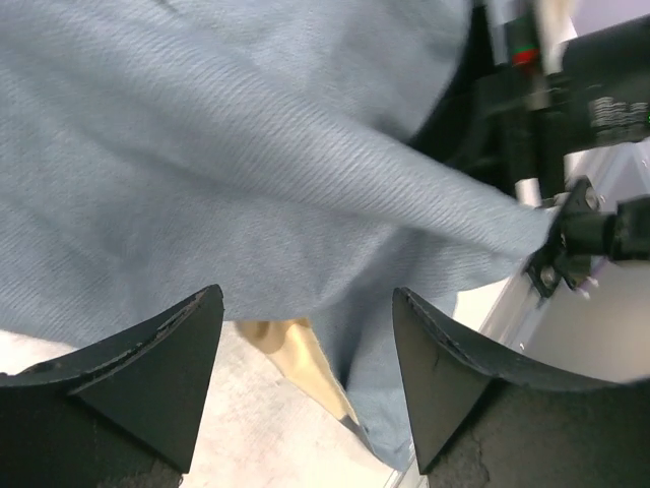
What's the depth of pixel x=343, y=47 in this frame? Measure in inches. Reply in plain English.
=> From the viewpoint of this photo, pixel x=343, y=47 is 11.5in away.
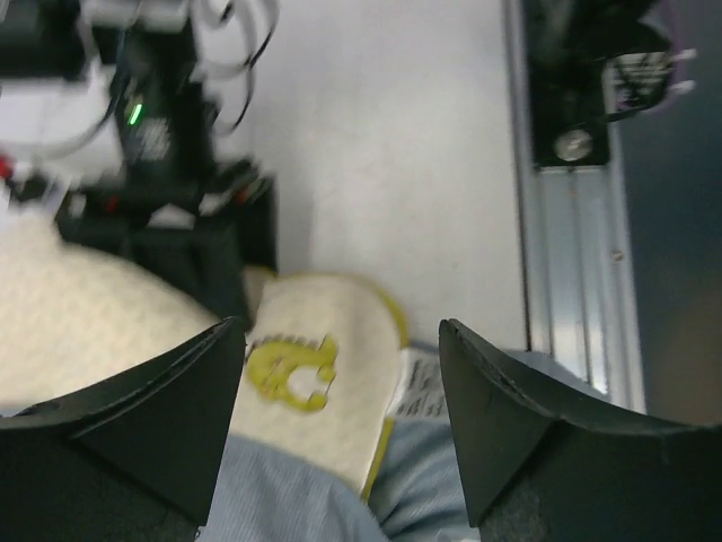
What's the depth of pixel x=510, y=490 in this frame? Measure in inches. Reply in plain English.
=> From the viewpoint of this photo, pixel x=510, y=490 is 3.2in away.
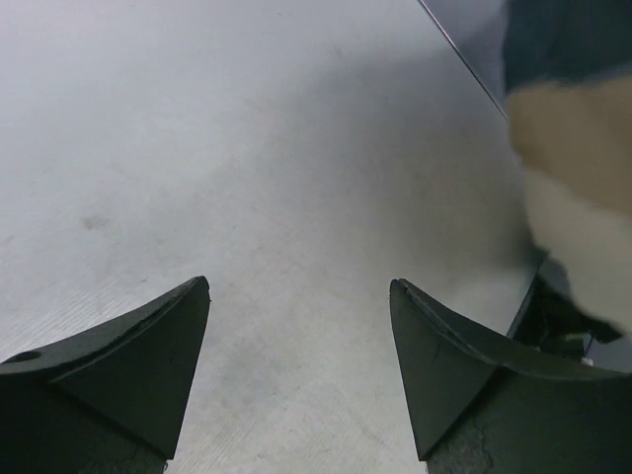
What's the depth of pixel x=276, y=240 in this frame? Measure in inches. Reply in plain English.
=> From the viewpoint of this photo, pixel x=276, y=240 is 16.4in away.
